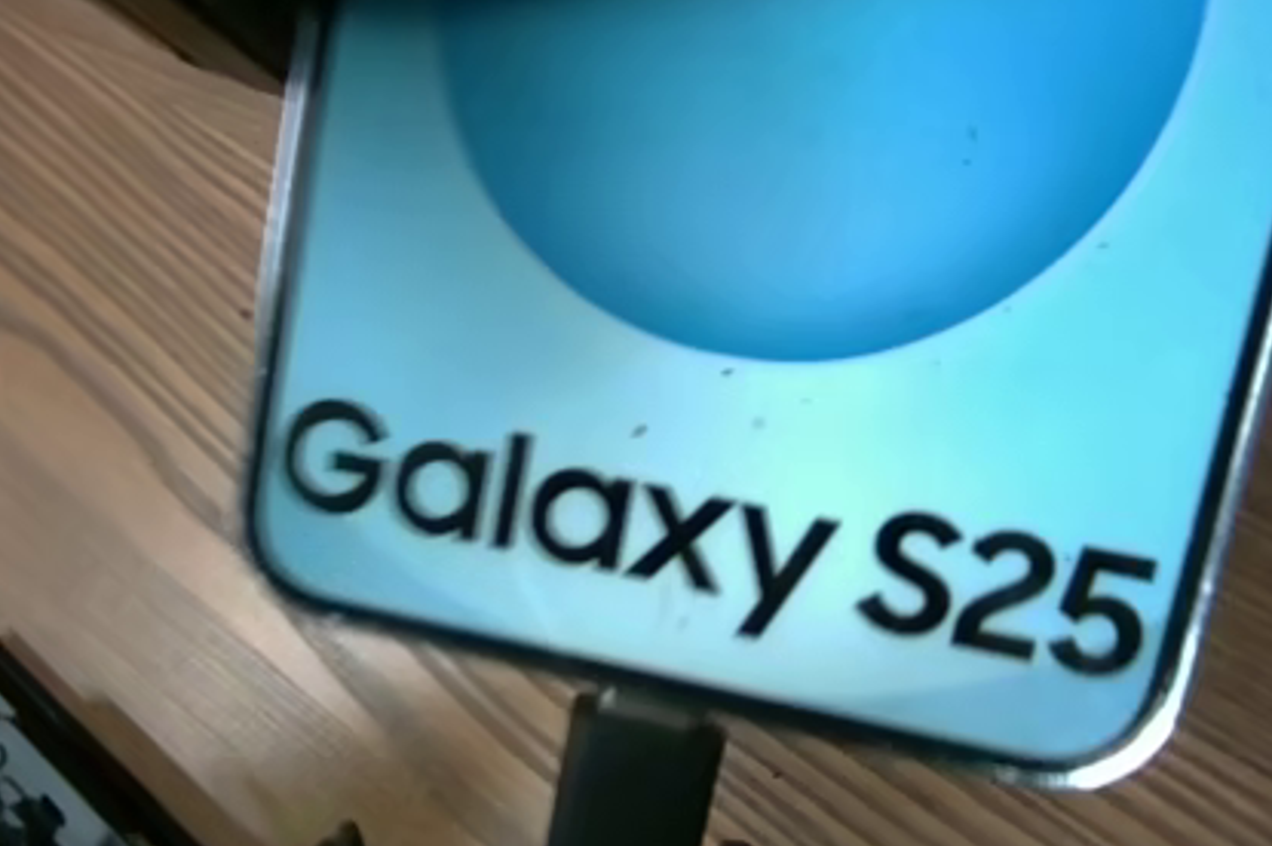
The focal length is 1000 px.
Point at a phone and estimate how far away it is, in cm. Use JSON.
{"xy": [798, 280], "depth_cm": 6.9}
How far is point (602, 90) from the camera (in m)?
0.070
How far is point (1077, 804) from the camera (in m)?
0.226
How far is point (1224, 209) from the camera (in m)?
0.063
